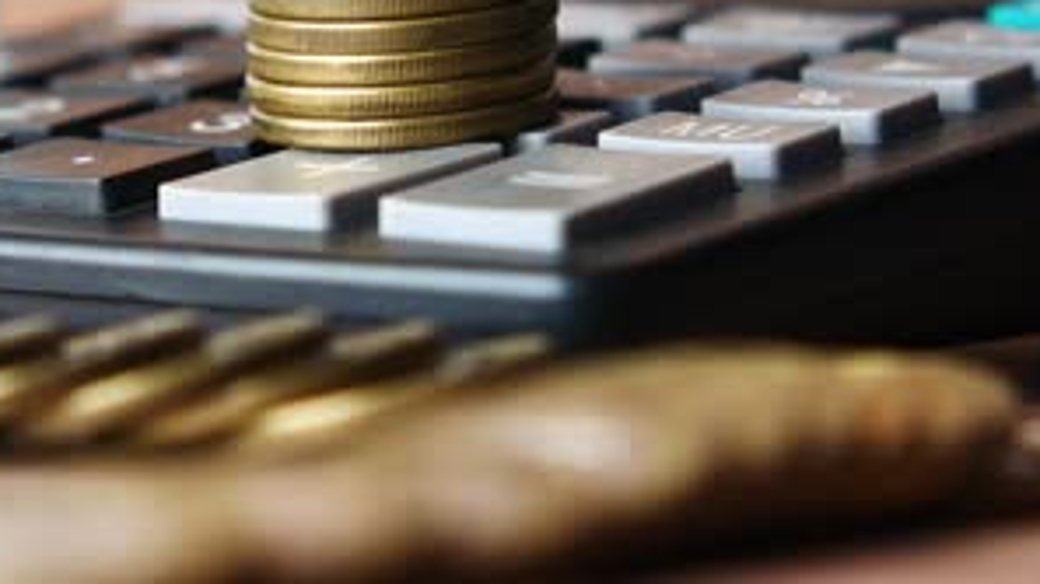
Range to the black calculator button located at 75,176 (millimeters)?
340

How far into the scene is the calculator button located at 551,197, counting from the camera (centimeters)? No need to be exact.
32

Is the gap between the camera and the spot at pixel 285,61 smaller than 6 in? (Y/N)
N.

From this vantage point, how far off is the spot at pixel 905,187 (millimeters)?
334

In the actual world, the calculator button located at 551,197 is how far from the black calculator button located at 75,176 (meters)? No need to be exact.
0.04

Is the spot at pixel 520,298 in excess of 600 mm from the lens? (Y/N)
N.

